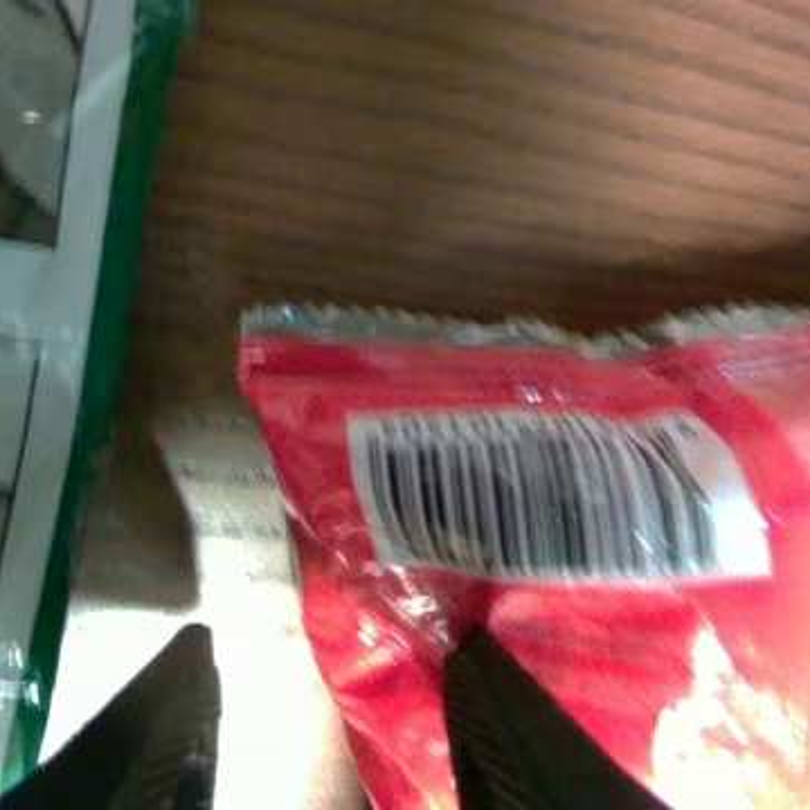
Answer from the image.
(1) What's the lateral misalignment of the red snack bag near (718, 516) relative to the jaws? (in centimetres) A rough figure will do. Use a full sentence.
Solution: The left/right displacement of the red snack bag near (718, 516) relative to the tool tip is 5 cm to the right.
